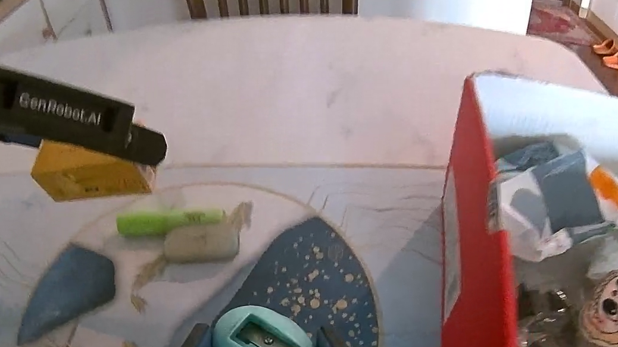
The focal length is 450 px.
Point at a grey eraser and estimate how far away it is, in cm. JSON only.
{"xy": [202, 243], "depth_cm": 29.1}
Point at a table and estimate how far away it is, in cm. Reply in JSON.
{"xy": [268, 100], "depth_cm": 41.5}
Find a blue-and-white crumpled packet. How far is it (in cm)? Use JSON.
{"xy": [560, 195], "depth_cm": 22.0}
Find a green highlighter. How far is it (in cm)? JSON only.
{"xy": [167, 219], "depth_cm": 30.9}
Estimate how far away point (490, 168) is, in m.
0.180
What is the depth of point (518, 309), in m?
0.223
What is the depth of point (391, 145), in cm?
35.5
